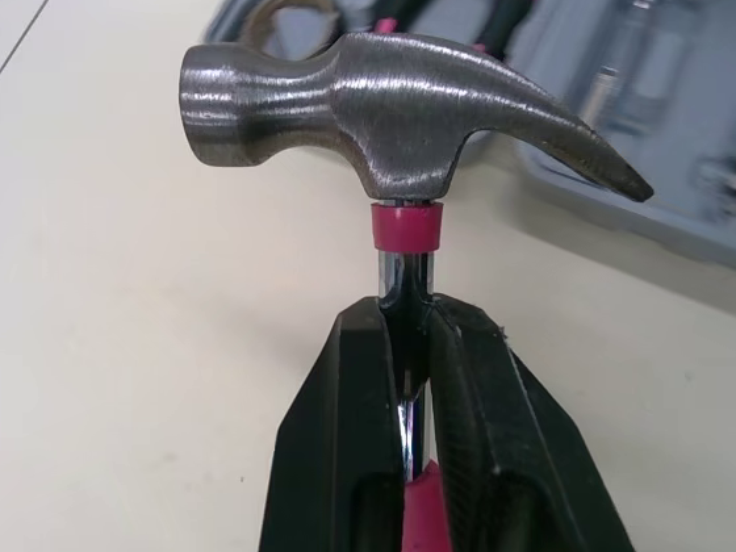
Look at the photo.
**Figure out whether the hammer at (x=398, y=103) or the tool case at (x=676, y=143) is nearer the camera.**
The hammer

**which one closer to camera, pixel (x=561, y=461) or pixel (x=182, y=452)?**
Pixel (x=561, y=461)

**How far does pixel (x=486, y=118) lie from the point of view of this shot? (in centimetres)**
About 8.5 cm

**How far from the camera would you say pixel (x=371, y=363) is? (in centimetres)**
About 7.4 cm

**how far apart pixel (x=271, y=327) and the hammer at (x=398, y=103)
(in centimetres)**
About 11.2 cm

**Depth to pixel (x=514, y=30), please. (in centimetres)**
About 17.4 cm

